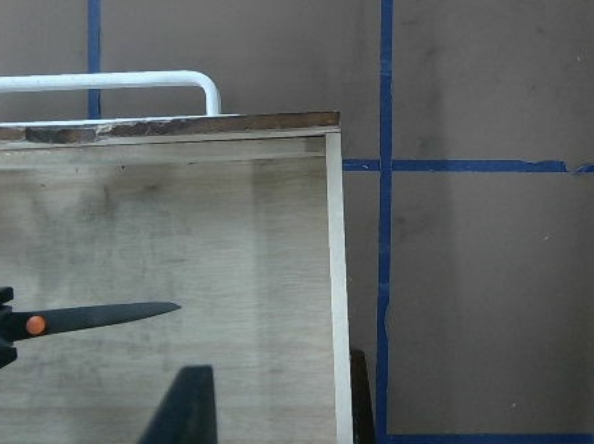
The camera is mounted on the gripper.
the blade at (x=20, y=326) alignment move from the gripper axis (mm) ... 206 to the left, 66 down
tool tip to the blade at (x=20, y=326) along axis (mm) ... 191
